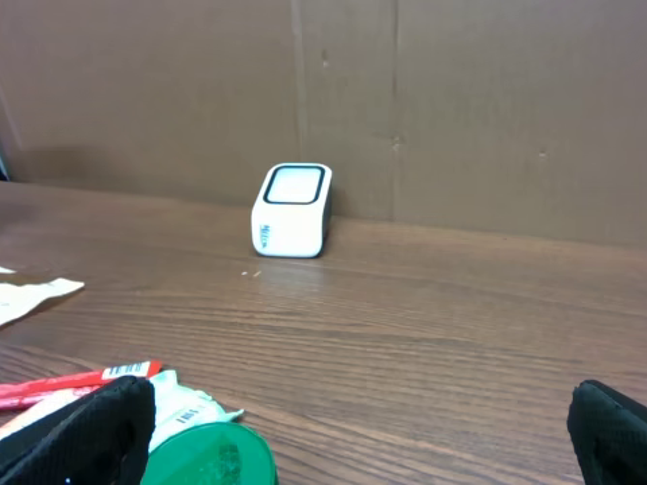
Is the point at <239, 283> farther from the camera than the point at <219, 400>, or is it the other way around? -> The point at <239, 283>
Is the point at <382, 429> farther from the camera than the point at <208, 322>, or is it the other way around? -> The point at <208, 322>
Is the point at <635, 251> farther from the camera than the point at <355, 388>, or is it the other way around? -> The point at <635, 251>
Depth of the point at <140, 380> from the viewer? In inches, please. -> 3.8 inches
